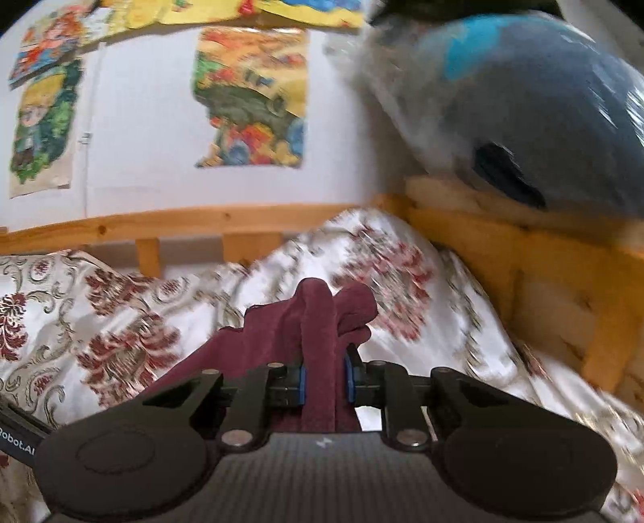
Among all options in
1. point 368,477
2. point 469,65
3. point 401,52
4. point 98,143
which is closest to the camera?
point 368,477

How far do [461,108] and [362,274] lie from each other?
0.255 metres

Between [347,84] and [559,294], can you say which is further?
[347,84]

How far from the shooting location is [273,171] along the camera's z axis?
0.613 metres

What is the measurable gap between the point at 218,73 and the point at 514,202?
636 millimetres

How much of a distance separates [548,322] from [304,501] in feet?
1.228

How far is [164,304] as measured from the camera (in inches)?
17.84

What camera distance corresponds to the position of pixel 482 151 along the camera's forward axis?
272mm

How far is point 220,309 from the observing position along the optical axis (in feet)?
1.332

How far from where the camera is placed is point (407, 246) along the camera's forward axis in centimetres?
44.1

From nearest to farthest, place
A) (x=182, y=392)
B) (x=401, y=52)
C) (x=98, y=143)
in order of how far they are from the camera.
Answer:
(x=182, y=392)
(x=401, y=52)
(x=98, y=143)

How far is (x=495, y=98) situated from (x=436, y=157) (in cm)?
16.7

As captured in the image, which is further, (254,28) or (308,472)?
(254,28)

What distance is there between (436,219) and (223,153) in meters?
0.455

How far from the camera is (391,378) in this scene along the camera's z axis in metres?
0.086

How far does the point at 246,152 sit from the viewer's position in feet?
1.933

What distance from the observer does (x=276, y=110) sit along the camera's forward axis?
575mm

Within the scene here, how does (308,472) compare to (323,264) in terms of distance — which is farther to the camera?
(323,264)

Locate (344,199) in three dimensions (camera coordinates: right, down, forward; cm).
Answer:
(4.1, -18.3, 66.0)

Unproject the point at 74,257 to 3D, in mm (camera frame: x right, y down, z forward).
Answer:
(-538, -48, 467)

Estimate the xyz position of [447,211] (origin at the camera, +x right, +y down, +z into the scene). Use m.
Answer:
(0.210, -0.120, 0.480)

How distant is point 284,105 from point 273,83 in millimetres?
62

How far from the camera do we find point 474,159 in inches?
11.54
